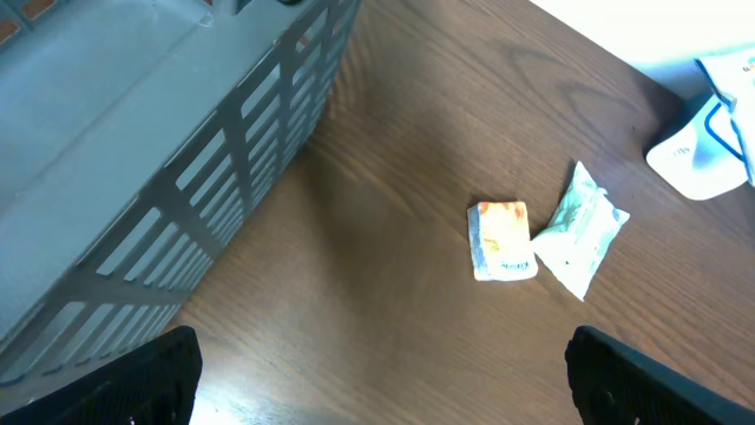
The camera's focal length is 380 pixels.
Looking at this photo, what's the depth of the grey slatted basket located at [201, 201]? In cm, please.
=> 17.7 cm.
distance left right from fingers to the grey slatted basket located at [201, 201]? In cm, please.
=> For the grey slatted basket located at [201, 201]: 8.3 cm to the left.
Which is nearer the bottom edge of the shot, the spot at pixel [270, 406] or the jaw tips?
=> The spot at pixel [270, 406] is nearer the bottom of the shot than the jaw tips.
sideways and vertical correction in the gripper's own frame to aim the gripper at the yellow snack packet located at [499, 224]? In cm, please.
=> To center the yellow snack packet located at [499, 224] on the tool axis, the gripper moves 11.5 cm to the right and 10.0 cm down.
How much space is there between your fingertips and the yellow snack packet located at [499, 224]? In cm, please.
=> That's about 29.8 cm.
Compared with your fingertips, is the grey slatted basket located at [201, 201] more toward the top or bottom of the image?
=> The grey slatted basket located at [201, 201] is nearer the top of the image than the fingertips.
